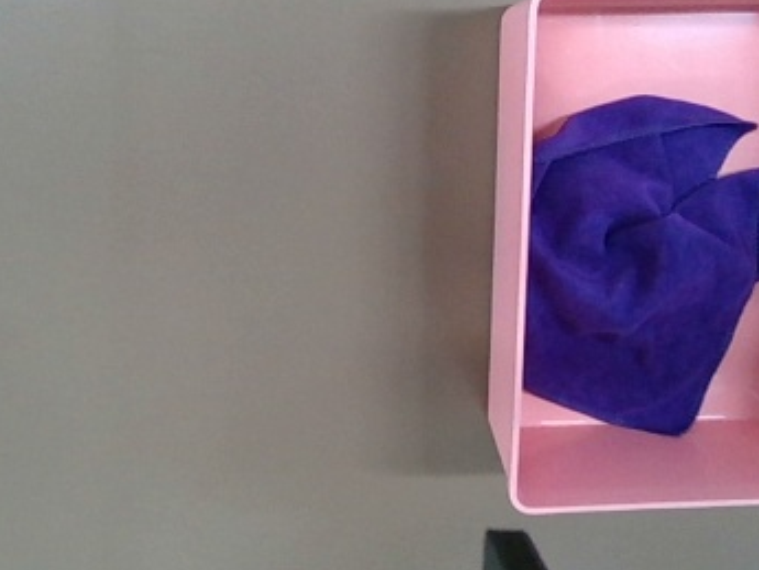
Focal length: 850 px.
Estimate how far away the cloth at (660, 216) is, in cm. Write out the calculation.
Physical size ≈ 23.8 cm
Opposite edges: (651, 429), (665, 99)
Size in pixels = √((665 - 651)² + (429 - 99)²) = 330 px
Depth = focal length × physical size / size in pixels = 850 × 23.8 / 330 = 61.3 cm
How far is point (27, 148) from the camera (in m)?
0.572
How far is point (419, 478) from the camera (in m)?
0.636
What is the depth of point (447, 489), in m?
0.639
